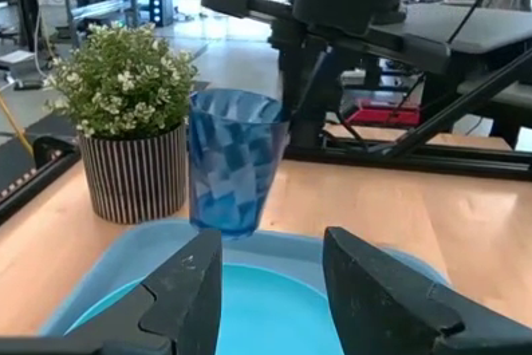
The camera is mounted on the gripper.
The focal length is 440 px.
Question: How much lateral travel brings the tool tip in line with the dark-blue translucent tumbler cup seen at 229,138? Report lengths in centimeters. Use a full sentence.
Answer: Measured left/right from the fingertips, the dark-blue translucent tumbler cup seen at 229,138 sits 1.5 centimeters left.

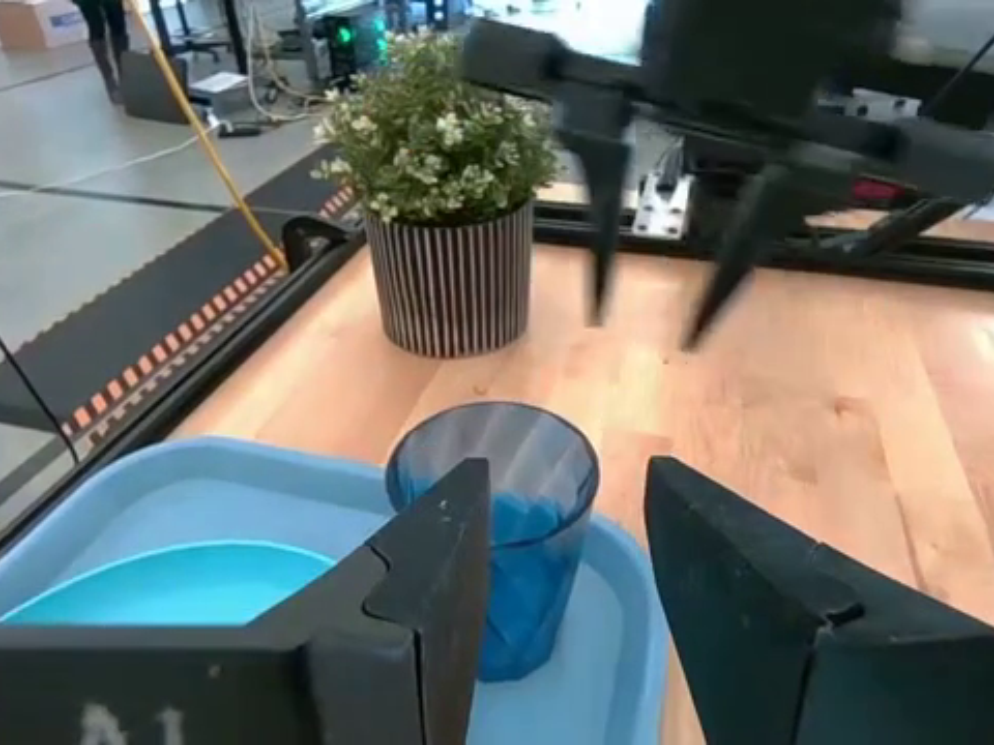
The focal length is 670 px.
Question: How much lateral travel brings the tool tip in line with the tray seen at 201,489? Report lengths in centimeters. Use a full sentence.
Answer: Measured left/right from the fingertips, the tray seen at 201,489 sits 21.4 centimeters left.

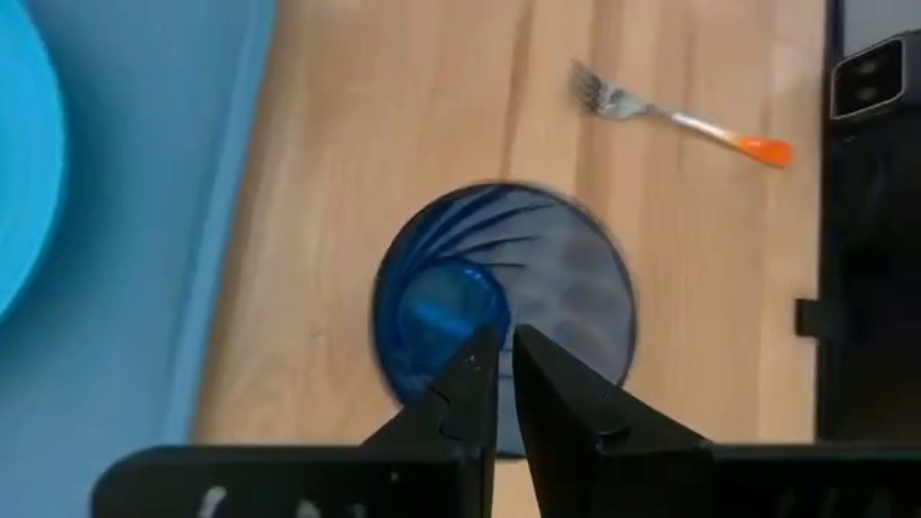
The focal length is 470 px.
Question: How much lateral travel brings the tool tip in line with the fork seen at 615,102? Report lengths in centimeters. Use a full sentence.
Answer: Measured left/right from the fingertips, the fork seen at 615,102 sits 8.5 centimeters right.

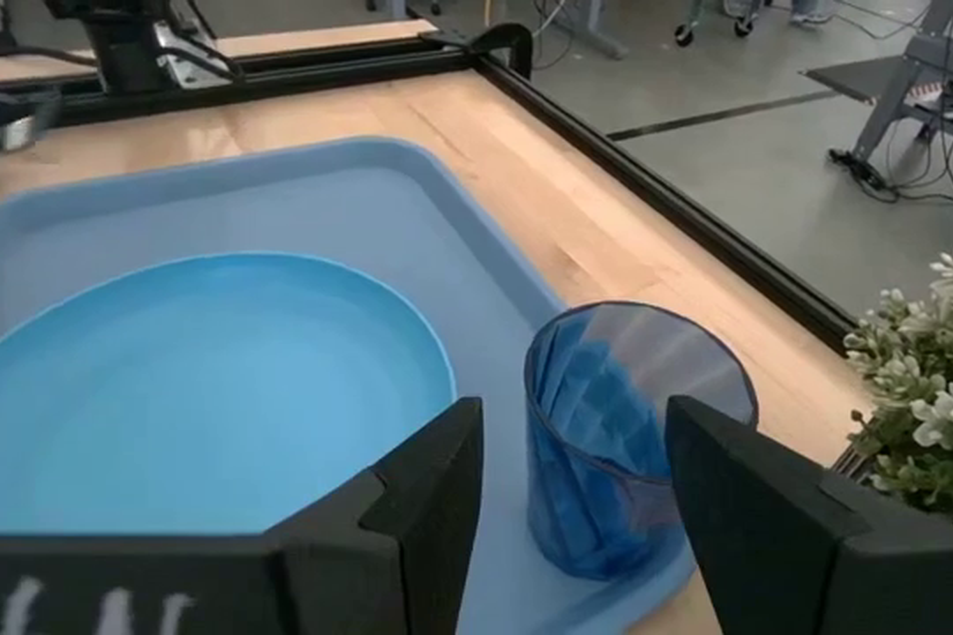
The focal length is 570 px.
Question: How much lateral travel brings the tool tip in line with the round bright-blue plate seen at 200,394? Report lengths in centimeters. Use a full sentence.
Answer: Measured left/right from the fingertips, the round bright-blue plate seen at 200,394 sits 19.0 centimeters left.

